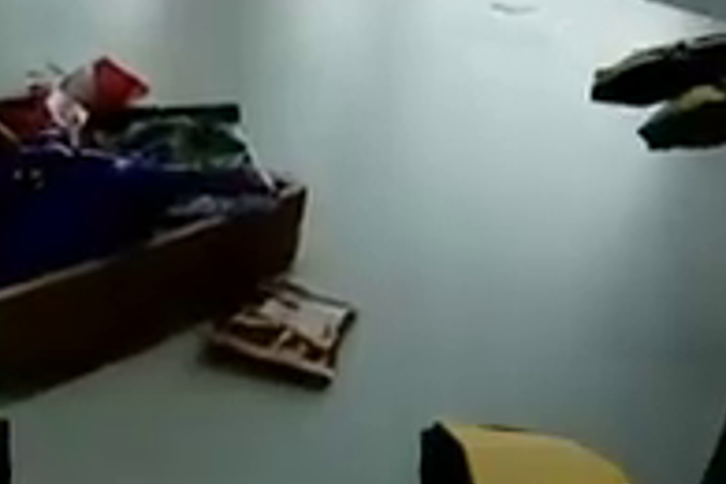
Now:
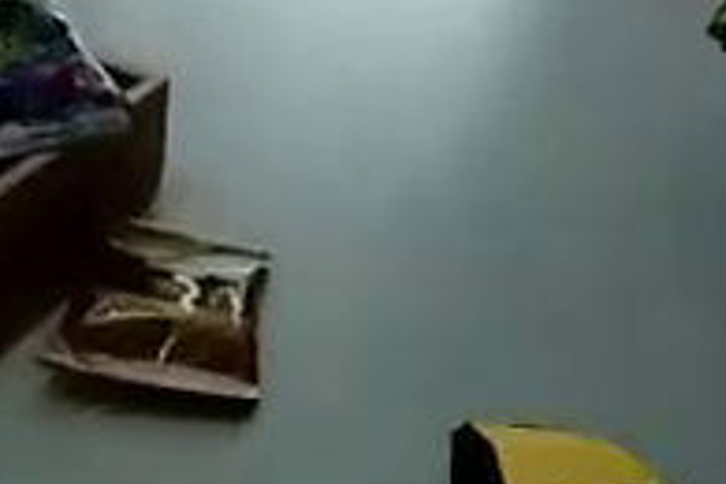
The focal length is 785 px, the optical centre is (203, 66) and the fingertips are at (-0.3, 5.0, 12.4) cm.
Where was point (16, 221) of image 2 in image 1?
[199, 252]
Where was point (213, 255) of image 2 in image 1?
[320, 302]
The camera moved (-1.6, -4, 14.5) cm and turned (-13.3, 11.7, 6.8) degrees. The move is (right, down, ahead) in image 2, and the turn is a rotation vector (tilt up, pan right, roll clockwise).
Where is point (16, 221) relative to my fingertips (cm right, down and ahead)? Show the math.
Match in image 1: (199, 252)
Lens distortion: small
Without the rotation = (199, 252) rotated by (13.3, -11.7, -6.8) degrees = (50, 77)
Disparity in y = 77 − 221 = -144 px
Pixels from centre = 77 − 66 = 11 px
Depth = (focal length × move down − pixels from centre × move ahead) / disparity = (785 × (-4) − 11 × 14.5) / (-144) = (-3140 − 159.5) / (-144) = -3299.5 / (-144) = 22.9 cm
Right of the camera ≈ -5.7 cm
Down from the camera ≈ 4.7 cm
From the fingertips = (right, down, depth) − fingertips = (-5.7, 4.7, 22.9) − (-0.3, 5.0, 12.4) = (-5.4, -0.3, 10.5) cm
Between the fingers? no
